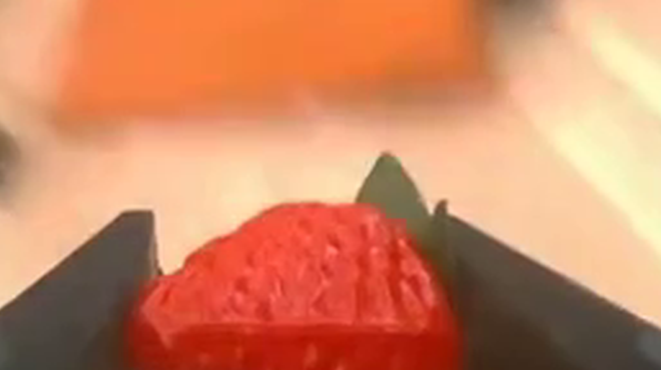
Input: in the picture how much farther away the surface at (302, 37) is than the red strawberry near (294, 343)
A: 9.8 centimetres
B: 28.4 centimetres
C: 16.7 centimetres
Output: B: 28.4 centimetres
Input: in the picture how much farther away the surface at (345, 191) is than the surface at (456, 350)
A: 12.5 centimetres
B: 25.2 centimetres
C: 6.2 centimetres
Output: B: 25.2 centimetres
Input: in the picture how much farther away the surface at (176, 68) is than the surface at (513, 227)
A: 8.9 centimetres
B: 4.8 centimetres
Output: A: 8.9 centimetres
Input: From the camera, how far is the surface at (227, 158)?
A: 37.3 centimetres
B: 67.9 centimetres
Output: A: 37.3 centimetres
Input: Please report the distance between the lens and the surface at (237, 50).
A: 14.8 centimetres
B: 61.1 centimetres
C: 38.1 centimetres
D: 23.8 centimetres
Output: C: 38.1 centimetres
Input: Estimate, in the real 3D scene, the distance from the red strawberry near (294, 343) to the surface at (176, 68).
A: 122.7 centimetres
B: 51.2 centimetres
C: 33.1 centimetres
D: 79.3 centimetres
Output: C: 33.1 centimetres
